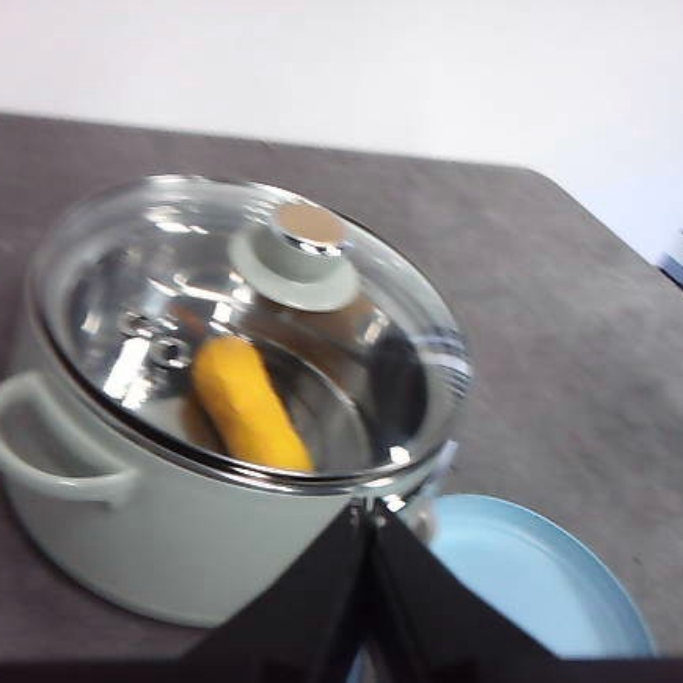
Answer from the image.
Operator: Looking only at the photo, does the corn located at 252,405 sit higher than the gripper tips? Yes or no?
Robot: yes
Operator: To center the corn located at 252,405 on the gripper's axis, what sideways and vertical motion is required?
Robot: left by 6.7 cm and down by 9.0 cm
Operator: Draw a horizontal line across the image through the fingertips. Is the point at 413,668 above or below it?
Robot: below
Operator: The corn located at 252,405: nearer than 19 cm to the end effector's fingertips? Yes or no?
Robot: no
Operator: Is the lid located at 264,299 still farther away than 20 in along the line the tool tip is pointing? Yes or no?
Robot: no
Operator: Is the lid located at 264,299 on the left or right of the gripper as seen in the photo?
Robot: left
